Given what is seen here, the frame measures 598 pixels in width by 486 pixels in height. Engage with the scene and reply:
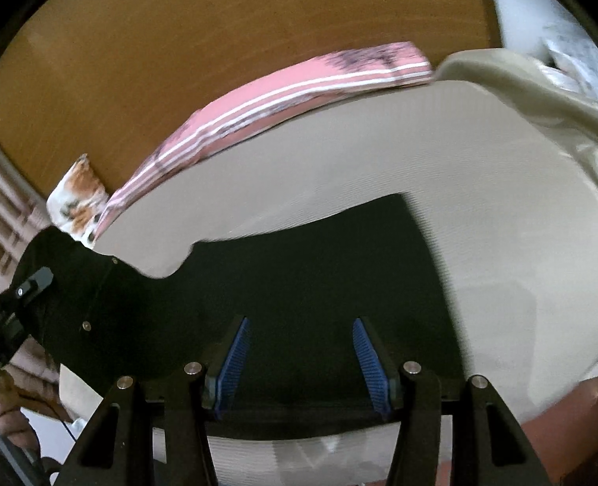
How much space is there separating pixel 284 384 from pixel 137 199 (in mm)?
678

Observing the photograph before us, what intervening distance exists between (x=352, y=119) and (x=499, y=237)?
1.070 feet

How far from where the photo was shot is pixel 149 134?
633 millimetres

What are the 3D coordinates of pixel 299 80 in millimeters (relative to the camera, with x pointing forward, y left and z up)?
(424, 0, 343)

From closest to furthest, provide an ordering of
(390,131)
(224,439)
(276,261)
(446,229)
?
1. (224,439)
2. (446,229)
3. (276,261)
4. (390,131)

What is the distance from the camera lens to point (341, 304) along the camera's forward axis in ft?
0.683

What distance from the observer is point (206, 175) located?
0.475m

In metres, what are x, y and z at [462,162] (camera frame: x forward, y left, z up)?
(0.255, -0.217, 0.110)

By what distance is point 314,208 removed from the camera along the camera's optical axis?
29.8cm

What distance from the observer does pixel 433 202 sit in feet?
0.784

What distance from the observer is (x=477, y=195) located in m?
0.221

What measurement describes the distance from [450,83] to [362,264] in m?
0.533

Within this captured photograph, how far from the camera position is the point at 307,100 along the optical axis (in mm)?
443

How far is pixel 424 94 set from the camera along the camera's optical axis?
0.388m

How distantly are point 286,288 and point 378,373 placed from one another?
16.7 cm

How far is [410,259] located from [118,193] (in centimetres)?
77.6

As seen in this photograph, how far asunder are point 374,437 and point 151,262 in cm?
42.0

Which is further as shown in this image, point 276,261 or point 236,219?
point 236,219

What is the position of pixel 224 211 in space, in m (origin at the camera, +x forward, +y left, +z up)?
(0.369, 0.118, 0.051)

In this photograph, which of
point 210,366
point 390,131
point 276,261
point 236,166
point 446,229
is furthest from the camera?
point 236,166

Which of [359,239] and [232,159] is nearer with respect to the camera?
[359,239]

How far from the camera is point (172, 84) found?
522 millimetres

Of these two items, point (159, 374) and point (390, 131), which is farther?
point (390, 131)
